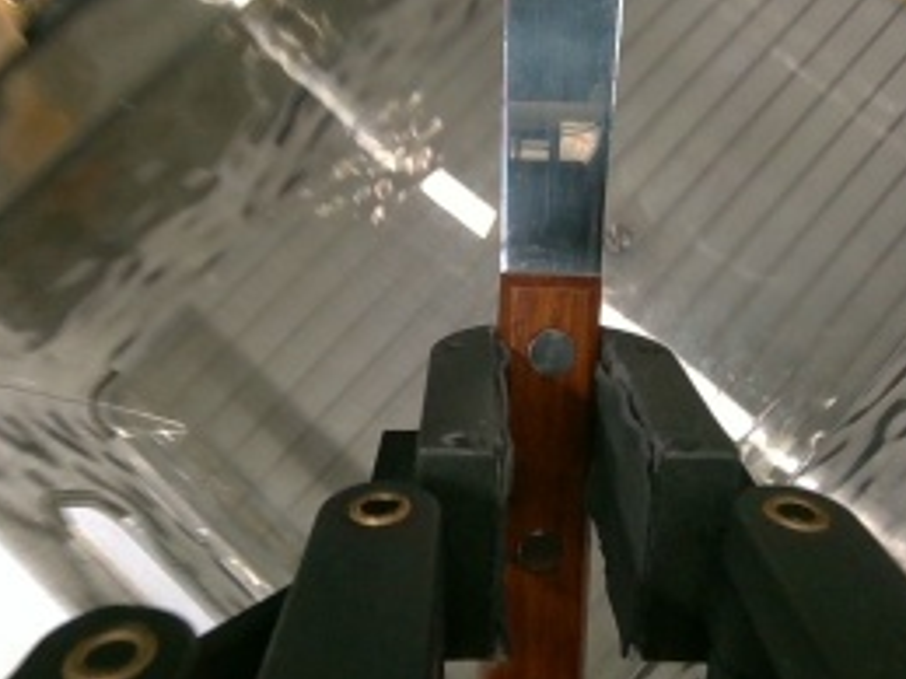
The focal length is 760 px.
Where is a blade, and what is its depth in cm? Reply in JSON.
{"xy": [575, 99], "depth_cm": 8.7}
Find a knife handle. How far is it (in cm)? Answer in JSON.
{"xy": [547, 306], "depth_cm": 9.3}
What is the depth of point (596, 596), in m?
0.189
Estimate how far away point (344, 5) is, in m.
0.169
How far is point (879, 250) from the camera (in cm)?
20.5
